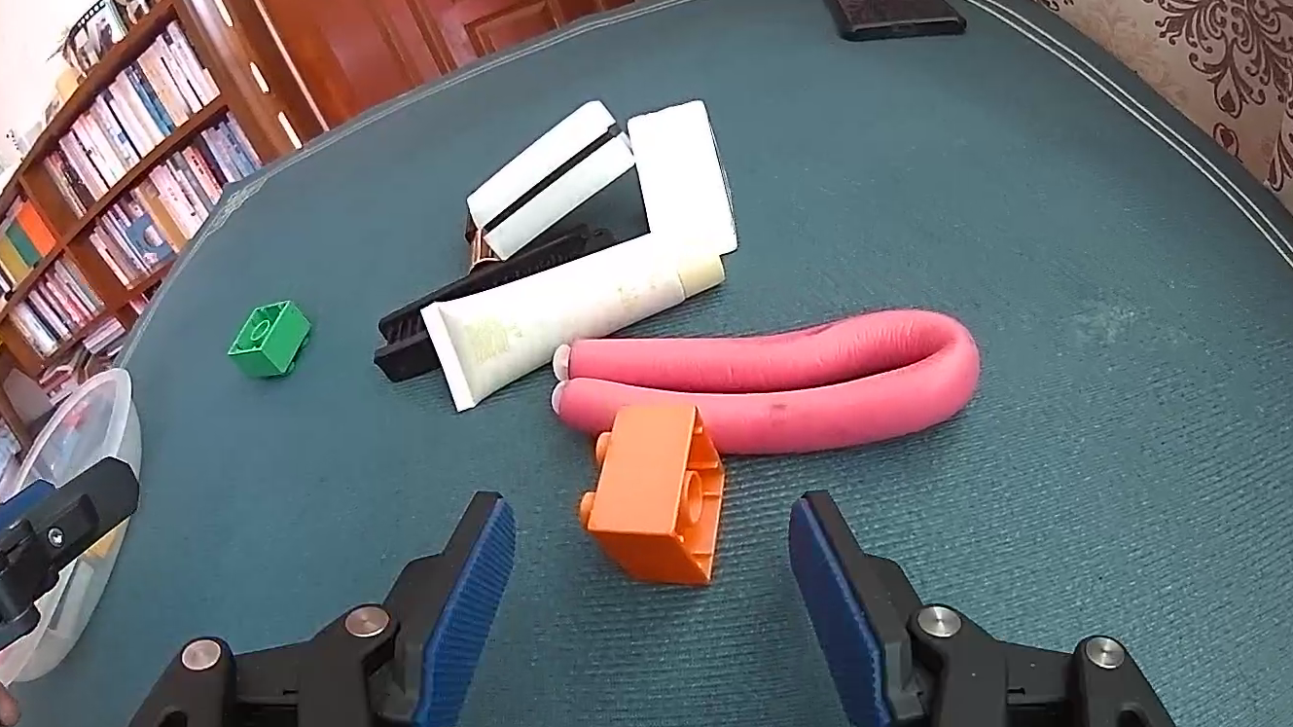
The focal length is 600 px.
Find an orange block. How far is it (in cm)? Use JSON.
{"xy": [654, 510], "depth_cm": 11.6}
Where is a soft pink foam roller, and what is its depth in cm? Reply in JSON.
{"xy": [902, 356], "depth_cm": 14.1}
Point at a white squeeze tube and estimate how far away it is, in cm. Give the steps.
Pixel: (491, 339)
Edges: (440, 360), (716, 256)
Apparent size = √((716 - 440)² + (360 - 256)²) = 295 px
Physical size ≈ 9.9 cm
Distance = focal length × physical size / apparent size = 600 × 9.9 / 295 = 20.1 cm
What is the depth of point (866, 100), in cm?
25.3
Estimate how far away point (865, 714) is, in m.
0.066
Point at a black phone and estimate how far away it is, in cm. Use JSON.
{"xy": [880, 1], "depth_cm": 31.7}
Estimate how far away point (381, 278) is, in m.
0.279
